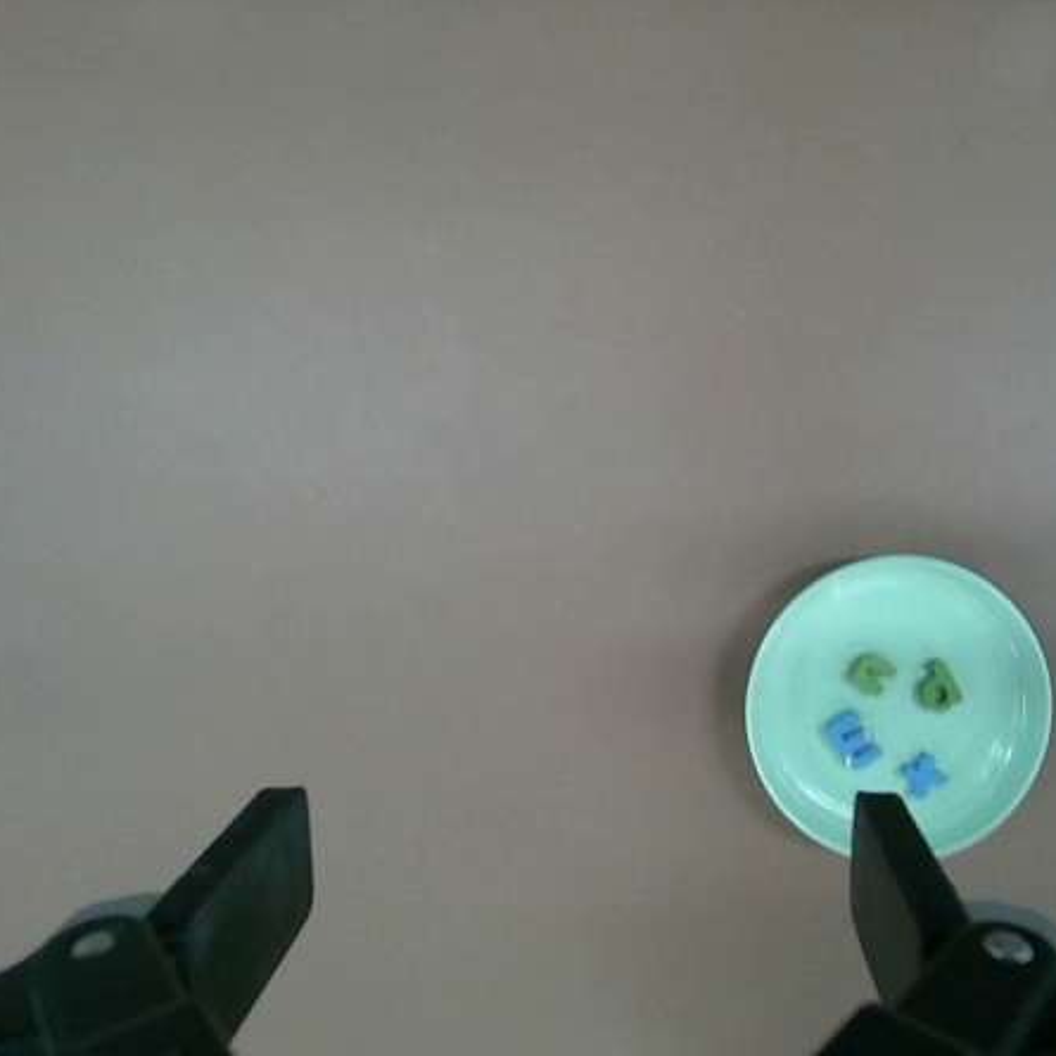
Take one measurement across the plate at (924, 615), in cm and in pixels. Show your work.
Actual size ≈ 19.6 cm
Edges: (748, 701), (1050, 708)
Apparent size = √((1050 − 748)² + (708 − 701)²) = 302 px
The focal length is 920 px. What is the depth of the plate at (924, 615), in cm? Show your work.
Distance from the camera = focal length × actual size / apparent size = 920 × 19.6 / 302 = 59.7 cm
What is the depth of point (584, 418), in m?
0.608
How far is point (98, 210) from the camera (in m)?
0.598
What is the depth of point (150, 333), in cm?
60.0
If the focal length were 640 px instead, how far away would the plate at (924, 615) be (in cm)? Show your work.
Distance from the camera = focal length × actual size / apparent size = 640 × 19.6 / 302 = 41.5 cm
